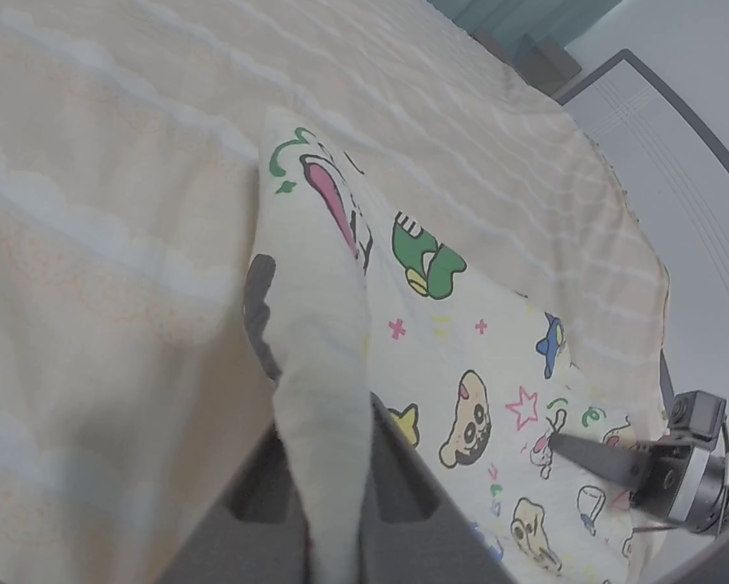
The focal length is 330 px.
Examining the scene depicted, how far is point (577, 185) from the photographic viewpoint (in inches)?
23.57

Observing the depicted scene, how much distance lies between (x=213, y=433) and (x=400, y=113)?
0.29m

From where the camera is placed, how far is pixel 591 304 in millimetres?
438

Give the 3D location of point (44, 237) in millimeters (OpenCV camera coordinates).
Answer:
(-109, -13, 83)

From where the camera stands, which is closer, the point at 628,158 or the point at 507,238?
the point at 507,238

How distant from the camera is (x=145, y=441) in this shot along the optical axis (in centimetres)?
9.0

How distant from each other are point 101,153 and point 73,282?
57 mm

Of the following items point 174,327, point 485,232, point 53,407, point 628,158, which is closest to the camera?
point 53,407

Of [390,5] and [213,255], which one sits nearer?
[213,255]

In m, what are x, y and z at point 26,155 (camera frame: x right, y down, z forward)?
(-0.129, -0.045, 0.081)

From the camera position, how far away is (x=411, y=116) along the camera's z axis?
0.30 meters

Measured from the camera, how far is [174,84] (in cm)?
13.5

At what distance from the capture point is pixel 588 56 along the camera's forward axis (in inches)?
41.34

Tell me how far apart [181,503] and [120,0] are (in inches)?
10.43

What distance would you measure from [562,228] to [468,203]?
0.863ft

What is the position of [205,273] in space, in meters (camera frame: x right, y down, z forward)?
(-0.061, -0.005, 0.120)

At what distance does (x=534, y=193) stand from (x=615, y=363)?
279 mm

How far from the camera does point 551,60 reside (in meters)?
1.09

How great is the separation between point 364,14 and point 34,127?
1.462ft

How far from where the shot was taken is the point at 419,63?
0.40 metres

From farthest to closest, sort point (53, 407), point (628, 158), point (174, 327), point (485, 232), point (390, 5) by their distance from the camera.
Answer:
1. point (628, 158)
2. point (390, 5)
3. point (485, 232)
4. point (174, 327)
5. point (53, 407)

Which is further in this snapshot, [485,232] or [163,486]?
[485,232]

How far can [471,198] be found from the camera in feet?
1.01
